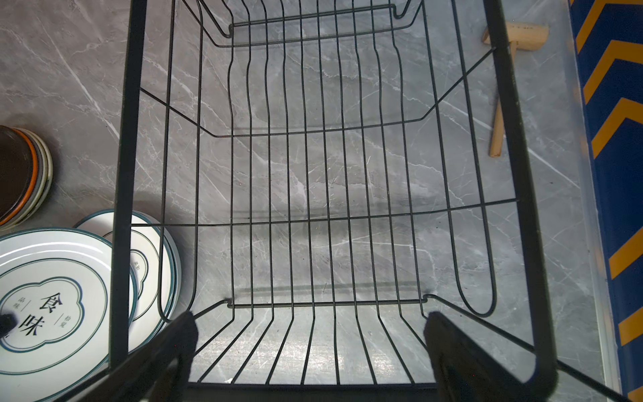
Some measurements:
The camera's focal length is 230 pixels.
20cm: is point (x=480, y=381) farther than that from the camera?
No.
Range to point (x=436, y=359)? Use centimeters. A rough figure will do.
9cm.
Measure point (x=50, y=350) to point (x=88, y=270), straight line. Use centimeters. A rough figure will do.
10cm.
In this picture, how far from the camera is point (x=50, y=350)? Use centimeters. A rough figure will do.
30cm.
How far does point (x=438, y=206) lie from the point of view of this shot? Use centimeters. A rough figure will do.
31cm.
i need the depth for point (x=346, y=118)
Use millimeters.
334mm.
